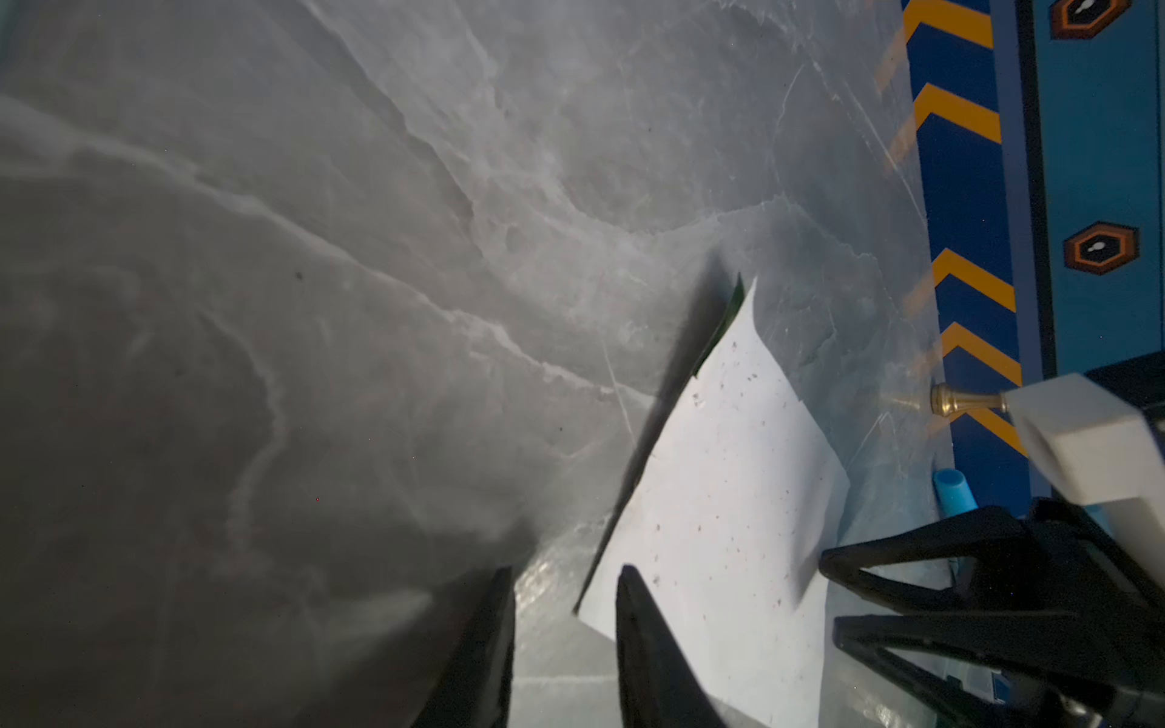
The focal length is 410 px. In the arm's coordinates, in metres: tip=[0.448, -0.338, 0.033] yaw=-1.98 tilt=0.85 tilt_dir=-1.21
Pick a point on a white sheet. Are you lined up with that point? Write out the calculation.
White sheet: at (726, 526)
Where the gripper would land, going straight down: (542, 571)
Offset right in the image ≈ 0.087 m
Offset up in the image ≈ -0.007 m, after correcting for the viewing angle (in raw pixels, the point is above the landing spot)
Image right, in the arm's axes = (cos(yaw), sin(yaw)) = (cos(-1.98), sin(-1.98)) = (-0.398, -0.917)
Image up, in the arm's axes = (-sin(yaw), cos(yaw)) = (0.917, -0.398)
Move = offset right × image right + offset up × image up = 0.087 × (-0.398, -0.917) + (-0.007) × (0.917, -0.398) = (-0.041, -0.077) m
New position = tip + move = (0.448, -0.338) + (-0.041, -0.077) = (0.407, -0.415) m
Length of the move = √((-0.041)² + (-0.077)²) = 0.087 m
Lined up (within 0.02 m)? 0.087 ≥ 0.02, so no
